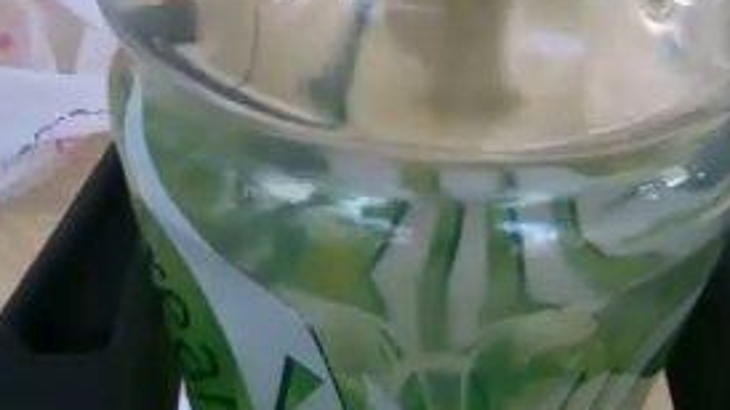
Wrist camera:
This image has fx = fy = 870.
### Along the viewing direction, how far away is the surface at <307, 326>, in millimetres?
roughly 80mm

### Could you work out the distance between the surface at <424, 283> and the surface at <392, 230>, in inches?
roughly 0.2in

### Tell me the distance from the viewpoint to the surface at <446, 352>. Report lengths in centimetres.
roughly 8.0cm

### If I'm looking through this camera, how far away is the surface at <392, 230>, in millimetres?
roughly 75mm

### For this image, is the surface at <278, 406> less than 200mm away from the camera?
yes

